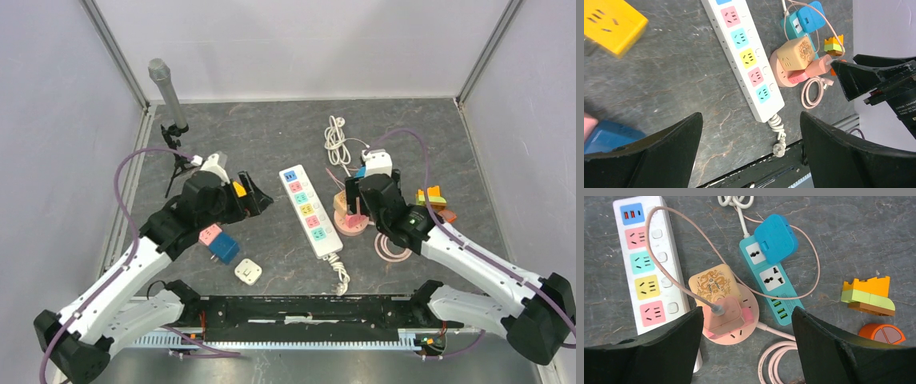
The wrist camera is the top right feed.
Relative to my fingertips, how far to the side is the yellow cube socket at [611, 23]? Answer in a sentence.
The lateral shift required before the jaws line up with the yellow cube socket at [611, 23] is 15.9 centimeters to the left.

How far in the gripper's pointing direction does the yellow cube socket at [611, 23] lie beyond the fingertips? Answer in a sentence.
For the fingertips to be even with the yellow cube socket at [611, 23], the arm must advance 10.6 centimeters.

